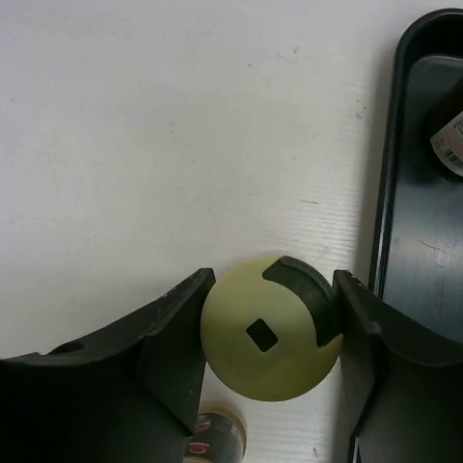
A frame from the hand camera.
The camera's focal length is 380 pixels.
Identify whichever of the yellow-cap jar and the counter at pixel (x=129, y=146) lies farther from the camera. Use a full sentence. Of the yellow-cap jar and the counter, the more distant from the viewpoint is the counter.
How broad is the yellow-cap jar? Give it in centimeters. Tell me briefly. The yellow-cap jar is approximately 4.5cm in width.
